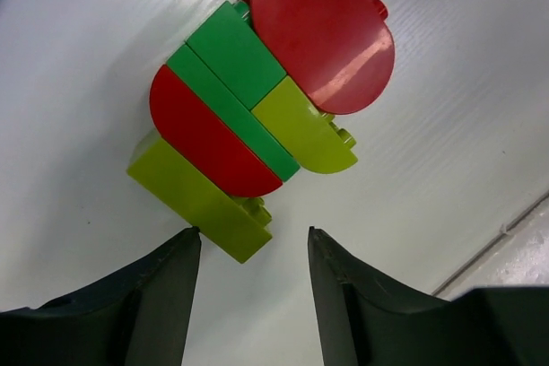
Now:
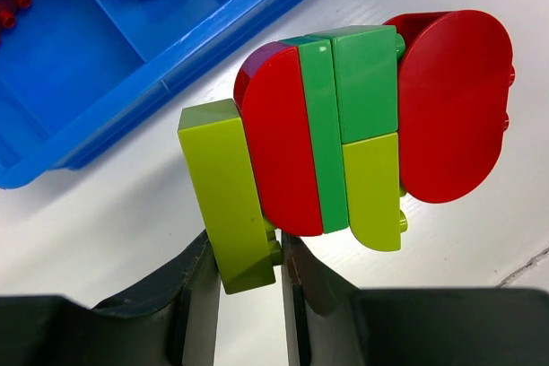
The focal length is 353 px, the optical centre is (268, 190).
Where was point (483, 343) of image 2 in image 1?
on the gripper
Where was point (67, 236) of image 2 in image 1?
out of view
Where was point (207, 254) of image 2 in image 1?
on the gripper
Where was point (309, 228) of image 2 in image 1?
moved
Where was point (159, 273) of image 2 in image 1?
on the gripper
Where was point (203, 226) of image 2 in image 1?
[135, 196]
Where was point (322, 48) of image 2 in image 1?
moved
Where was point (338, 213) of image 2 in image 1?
moved
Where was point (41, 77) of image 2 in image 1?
out of view
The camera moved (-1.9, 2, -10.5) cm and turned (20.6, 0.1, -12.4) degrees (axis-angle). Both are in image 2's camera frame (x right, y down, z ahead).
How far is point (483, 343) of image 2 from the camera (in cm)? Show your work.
Match in image 1: it moves with the camera, so can't triangulate
Estimated depth ≈ 3.1 cm
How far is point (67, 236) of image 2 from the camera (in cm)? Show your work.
Match in image 1: out of view, so can't triangulate
Estimated depth ≈ 24.3 cm
